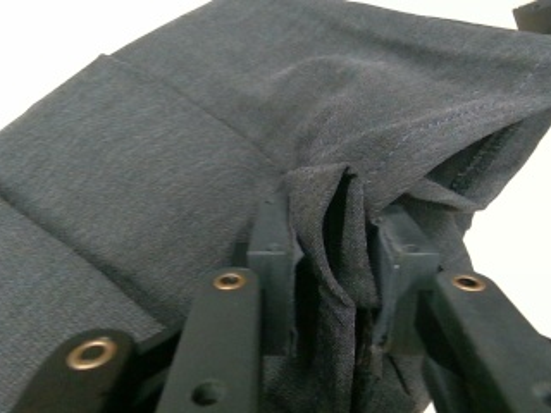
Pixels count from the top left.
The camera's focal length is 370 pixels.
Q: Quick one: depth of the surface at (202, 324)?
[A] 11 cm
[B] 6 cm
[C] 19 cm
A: [B]
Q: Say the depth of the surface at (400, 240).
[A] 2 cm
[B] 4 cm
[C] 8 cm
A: [C]
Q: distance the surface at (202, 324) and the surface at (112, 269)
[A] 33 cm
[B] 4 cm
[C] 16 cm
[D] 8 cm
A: [D]
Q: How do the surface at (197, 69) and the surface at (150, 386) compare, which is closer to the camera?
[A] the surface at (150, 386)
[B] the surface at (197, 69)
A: [A]
